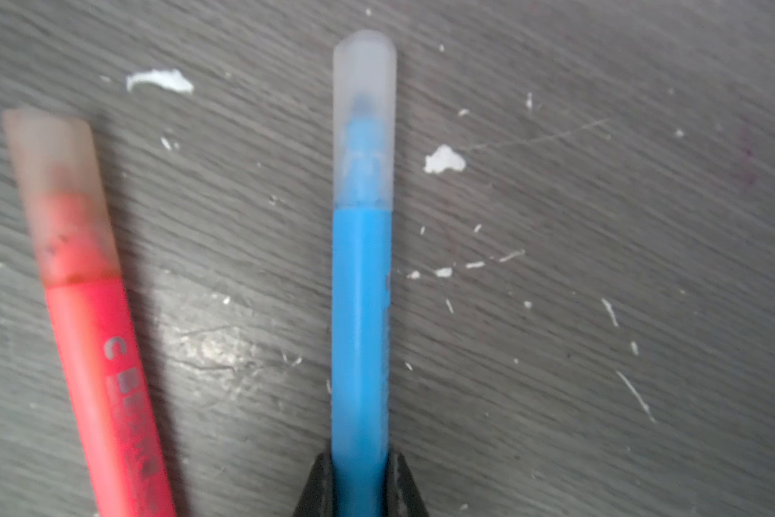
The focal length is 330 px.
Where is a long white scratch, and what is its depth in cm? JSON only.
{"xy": [635, 393], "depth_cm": 10.2}
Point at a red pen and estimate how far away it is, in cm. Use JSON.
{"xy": [50, 142], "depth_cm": 7.3}
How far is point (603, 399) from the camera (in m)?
0.101
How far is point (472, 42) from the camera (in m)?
0.087
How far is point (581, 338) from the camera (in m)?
0.099
